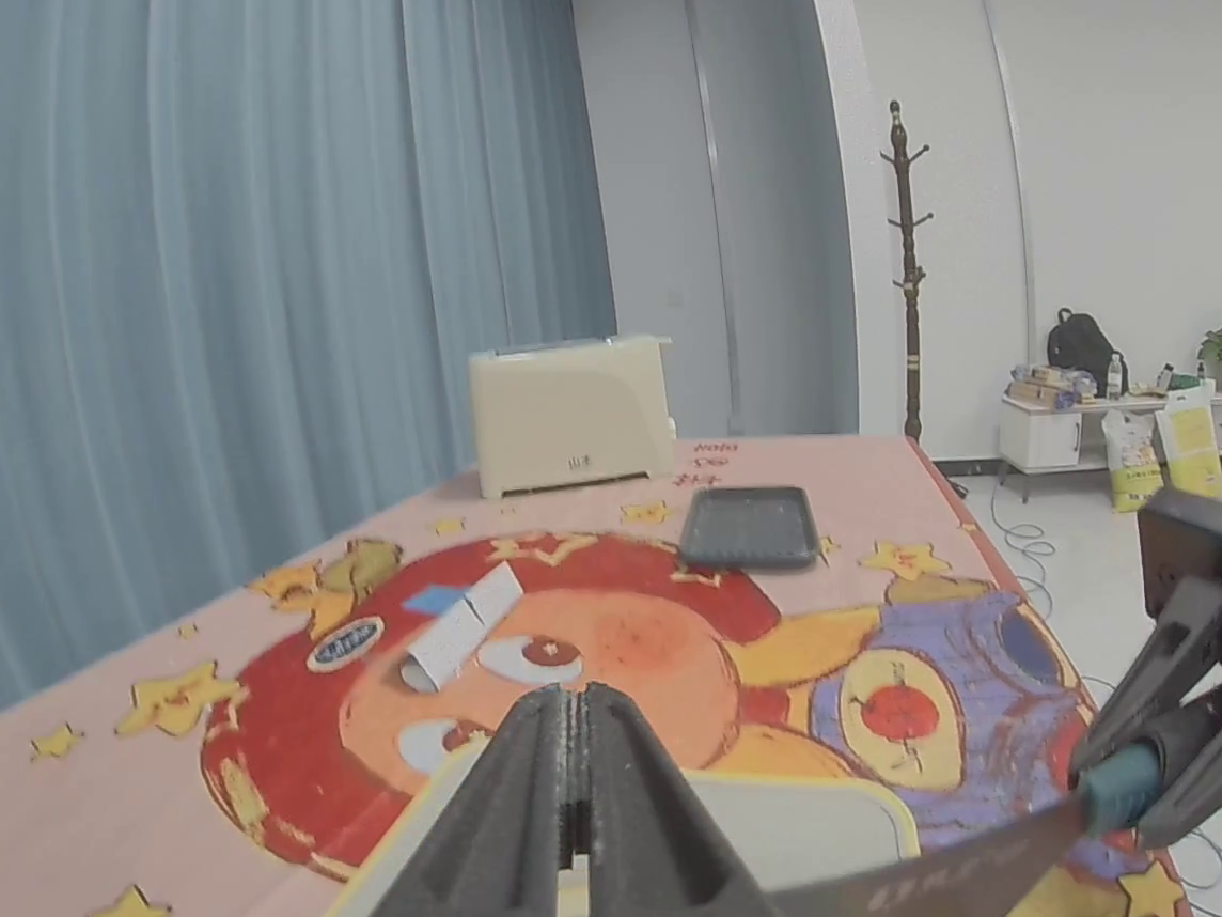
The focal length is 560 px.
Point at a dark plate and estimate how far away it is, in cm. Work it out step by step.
Location: (750, 524)
Edge pixels: (682, 529), (816, 529)
Size in pixels = 816 - 682 = 134 px
True size ≈ 11.1 cm
Depth = focal length * true size / size in pixels = 560 * 11.1 / 134 = 46.4 cm
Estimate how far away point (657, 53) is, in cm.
262.1
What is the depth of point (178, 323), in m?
0.853
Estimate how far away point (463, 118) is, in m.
1.705
